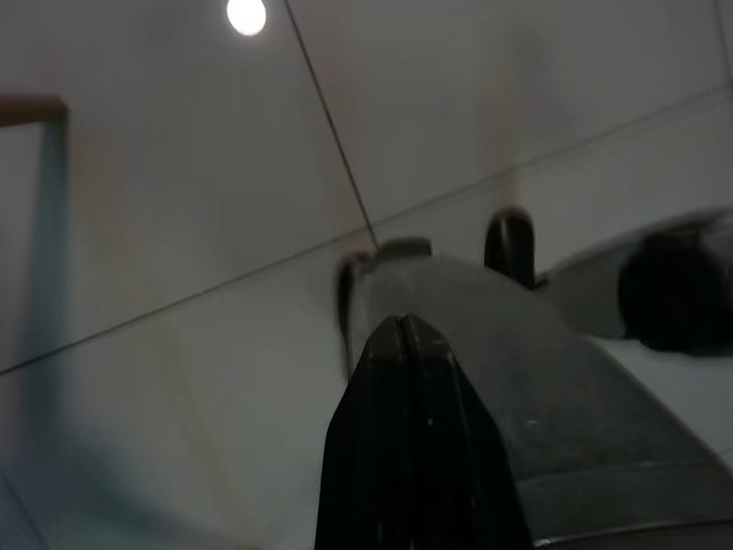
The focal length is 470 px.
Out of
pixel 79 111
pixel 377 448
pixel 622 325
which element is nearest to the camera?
pixel 377 448

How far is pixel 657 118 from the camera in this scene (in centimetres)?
62.8

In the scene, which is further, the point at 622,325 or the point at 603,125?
the point at 603,125

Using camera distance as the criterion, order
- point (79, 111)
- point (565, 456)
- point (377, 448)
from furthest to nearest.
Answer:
point (79, 111) > point (565, 456) > point (377, 448)

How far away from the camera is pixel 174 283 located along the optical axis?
57.7cm

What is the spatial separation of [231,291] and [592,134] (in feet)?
1.683

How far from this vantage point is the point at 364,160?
1.916 ft

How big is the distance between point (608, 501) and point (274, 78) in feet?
1.870

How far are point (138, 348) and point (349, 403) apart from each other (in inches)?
22.90

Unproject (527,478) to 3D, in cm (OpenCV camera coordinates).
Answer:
(2.9, 3.9, 8.8)

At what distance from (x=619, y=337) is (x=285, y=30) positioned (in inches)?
19.14

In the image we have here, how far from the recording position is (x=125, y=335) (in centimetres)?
57.9

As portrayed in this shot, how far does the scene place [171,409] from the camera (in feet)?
1.967

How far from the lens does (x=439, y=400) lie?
78 mm

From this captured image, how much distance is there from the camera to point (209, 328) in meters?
0.589

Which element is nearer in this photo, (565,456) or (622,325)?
(565,456)

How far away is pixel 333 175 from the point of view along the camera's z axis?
0.583 metres

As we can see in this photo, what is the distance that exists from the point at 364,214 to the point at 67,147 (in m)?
0.359

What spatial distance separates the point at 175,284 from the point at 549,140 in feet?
1.679

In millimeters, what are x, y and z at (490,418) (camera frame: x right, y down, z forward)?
(20, 24, 79)

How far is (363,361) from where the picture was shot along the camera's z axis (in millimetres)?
92

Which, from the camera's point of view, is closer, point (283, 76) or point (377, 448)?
point (377, 448)

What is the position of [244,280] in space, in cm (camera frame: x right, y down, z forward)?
(-16.0, 0.7, 58.7)
